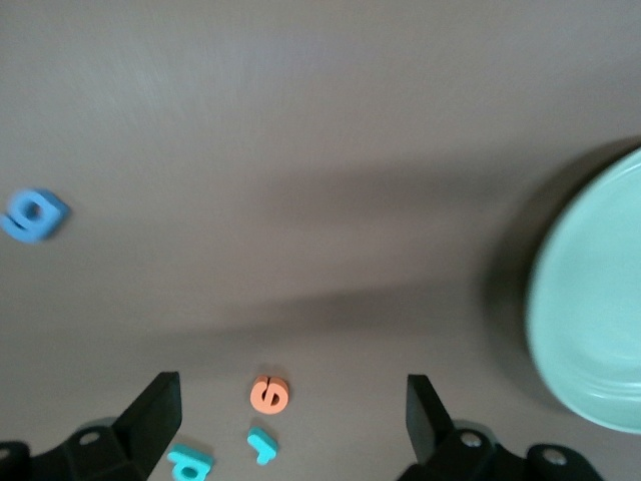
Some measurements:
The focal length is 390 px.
the green plate at (584, 296) side relative to gripper (left/right): Right
Vertical TCP aim correction toward the green plate at (584, 296) (wrist cam): Up
end effector approach offset of the green plate at (584, 296): 83mm
